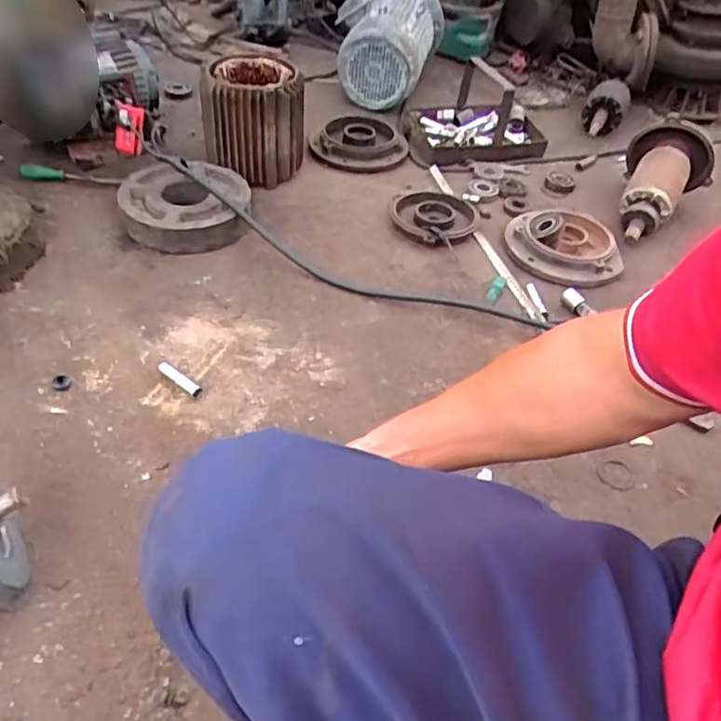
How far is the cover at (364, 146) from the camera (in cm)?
144.8
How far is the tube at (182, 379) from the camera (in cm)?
96.3
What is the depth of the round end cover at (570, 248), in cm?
122.6
